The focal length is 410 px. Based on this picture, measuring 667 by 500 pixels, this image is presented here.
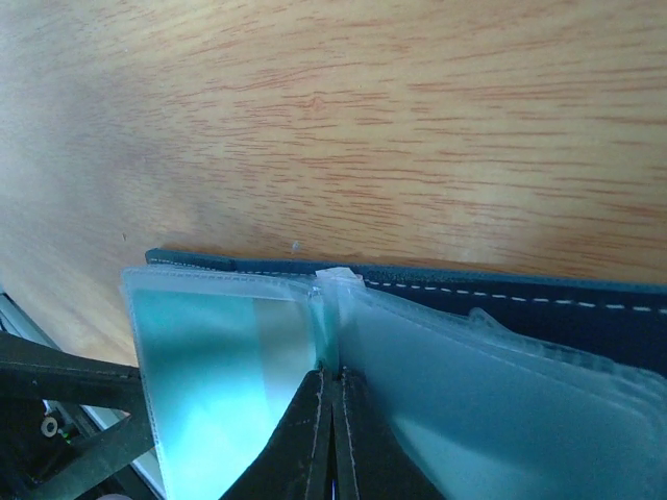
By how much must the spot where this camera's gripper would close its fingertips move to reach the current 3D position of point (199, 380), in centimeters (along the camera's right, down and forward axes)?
(-3.6, 0.3, 1.6)

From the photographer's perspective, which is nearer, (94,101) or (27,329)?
(94,101)

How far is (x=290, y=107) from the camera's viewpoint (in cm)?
8.6

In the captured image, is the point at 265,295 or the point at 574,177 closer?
the point at 574,177

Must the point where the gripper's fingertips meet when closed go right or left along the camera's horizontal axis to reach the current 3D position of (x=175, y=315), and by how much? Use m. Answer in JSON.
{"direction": "left", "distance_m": 0.041}

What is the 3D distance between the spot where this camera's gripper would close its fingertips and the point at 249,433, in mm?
31

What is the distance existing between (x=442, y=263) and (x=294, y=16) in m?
0.054

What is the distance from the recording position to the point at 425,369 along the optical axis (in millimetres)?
76

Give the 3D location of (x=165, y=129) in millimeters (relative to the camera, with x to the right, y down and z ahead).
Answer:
(-49, -35, 122)

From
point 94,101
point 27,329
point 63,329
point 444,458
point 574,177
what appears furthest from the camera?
point 27,329

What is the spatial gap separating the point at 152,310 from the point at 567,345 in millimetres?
96

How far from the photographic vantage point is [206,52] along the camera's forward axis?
9.9 centimetres

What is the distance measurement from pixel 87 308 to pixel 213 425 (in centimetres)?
16.5

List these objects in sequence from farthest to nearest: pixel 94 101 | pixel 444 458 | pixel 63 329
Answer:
1. pixel 63 329
2. pixel 94 101
3. pixel 444 458

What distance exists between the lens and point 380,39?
68 mm

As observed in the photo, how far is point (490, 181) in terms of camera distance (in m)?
0.062

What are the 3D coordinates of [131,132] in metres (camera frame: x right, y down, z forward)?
(-0.067, -0.038, 0.137)

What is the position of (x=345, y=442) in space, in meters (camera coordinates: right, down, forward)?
(0.002, 0.031, 0.065)

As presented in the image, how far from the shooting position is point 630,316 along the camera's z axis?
5.5cm

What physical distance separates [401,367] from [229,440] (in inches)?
2.43

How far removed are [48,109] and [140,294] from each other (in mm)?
133

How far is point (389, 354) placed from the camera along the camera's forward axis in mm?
81

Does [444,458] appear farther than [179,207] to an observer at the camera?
No

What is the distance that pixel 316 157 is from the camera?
0.278 ft

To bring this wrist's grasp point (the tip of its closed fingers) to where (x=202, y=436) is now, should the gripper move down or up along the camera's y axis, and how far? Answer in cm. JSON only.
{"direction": "down", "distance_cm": 2.1}

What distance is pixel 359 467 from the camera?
56 mm

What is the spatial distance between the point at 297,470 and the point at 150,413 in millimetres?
84
